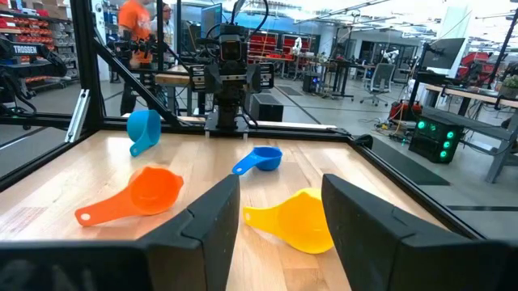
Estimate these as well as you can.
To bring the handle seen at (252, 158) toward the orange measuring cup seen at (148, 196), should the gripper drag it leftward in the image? yes
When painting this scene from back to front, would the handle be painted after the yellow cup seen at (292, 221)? no
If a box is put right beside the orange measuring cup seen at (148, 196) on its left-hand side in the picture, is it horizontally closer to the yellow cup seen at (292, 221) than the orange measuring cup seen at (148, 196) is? no
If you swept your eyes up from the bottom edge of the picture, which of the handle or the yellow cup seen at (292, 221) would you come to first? the yellow cup
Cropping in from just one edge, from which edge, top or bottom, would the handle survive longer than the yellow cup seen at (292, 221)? bottom
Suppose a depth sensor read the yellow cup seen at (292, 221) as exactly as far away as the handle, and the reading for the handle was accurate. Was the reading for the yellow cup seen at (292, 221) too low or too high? too high
